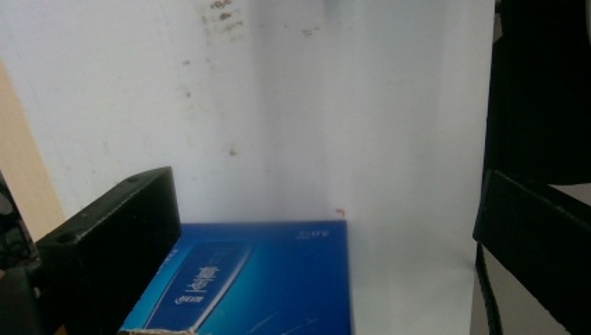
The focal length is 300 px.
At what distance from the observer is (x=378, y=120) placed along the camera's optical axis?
299 millimetres

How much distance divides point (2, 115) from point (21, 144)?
0.127 feet

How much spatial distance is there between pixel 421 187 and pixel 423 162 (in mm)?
27

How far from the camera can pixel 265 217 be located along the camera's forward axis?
351 mm

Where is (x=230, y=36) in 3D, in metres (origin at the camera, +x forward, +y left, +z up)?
(0.292, 0.063, 0.127)

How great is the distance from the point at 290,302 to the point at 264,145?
0.527ft

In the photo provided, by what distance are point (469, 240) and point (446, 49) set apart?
0.201 m

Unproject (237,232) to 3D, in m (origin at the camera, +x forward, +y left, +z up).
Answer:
(0.336, 0.065, -0.072)

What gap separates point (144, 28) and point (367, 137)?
0.815 feet

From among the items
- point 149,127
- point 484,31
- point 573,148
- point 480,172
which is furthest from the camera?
point 573,148

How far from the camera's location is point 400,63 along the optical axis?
28.0 cm

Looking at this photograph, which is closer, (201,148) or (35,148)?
(201,148)

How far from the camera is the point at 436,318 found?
0.365 metres

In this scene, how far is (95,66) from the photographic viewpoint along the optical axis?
319 mm

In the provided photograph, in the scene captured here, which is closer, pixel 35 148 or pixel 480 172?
pixel 480 172

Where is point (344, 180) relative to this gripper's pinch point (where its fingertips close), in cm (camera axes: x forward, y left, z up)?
(21.0, -4.3, -0.6)

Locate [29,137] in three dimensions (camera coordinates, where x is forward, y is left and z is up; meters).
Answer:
(0.369, 0.327, 0.037)

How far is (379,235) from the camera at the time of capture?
0.339 meters

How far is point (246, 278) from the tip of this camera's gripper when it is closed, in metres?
0.174

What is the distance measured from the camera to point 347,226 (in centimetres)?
34.1

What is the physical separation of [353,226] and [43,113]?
14.87 inches

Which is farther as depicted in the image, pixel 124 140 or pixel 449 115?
pixel 124 140

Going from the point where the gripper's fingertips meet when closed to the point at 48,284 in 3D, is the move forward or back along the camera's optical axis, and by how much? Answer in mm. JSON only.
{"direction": "back", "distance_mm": 55}

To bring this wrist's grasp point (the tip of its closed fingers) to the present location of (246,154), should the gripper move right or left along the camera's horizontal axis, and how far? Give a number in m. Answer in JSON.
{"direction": "left", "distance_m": 0.064}

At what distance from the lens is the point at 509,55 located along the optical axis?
0.358m

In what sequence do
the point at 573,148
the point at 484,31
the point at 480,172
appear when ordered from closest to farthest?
1. the point at 484,31
2. the point at 480,172
3. the point at 573,148

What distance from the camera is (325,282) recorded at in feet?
0.796
